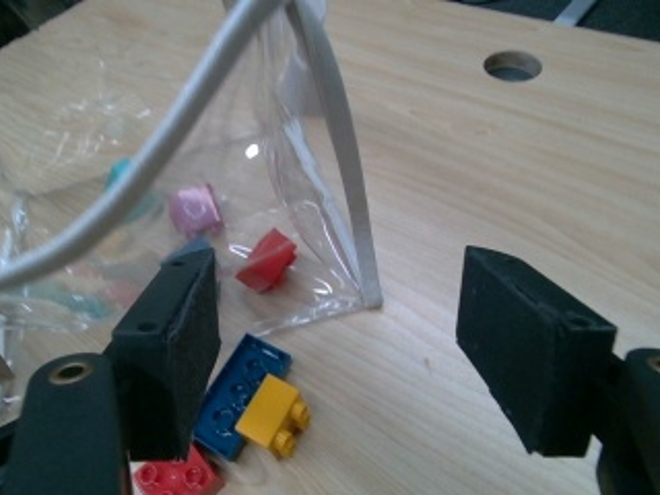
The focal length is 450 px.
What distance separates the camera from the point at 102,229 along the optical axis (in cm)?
10.1

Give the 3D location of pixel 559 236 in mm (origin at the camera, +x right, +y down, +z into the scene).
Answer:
(150, -7, 304)

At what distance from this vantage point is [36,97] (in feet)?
1.496

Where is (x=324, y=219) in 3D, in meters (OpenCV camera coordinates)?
(-0.004, -0.020, 0.325)

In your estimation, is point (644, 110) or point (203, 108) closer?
point (203, 108)

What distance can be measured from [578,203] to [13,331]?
0.396 meters

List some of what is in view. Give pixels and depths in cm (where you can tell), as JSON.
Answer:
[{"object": "yellow brick", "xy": [275, 413], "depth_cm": 21.5}, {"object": "blue brick", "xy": [240, 392], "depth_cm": 24.8}, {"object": "red brick", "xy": [178, 479]}]

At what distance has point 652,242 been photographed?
0.971ft

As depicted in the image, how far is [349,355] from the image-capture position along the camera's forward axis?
10.44 inches

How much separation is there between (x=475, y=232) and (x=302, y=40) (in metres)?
0.209

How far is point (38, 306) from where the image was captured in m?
0.298

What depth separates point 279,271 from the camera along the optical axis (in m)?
0.272

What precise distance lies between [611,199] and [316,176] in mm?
207

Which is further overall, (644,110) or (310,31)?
(644,110)

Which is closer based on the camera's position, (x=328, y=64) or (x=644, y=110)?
(x=328, y=64)

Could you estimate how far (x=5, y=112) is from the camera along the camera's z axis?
44.4cm

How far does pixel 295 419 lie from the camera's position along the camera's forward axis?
0.727ft

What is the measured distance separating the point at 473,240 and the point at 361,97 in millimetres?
177
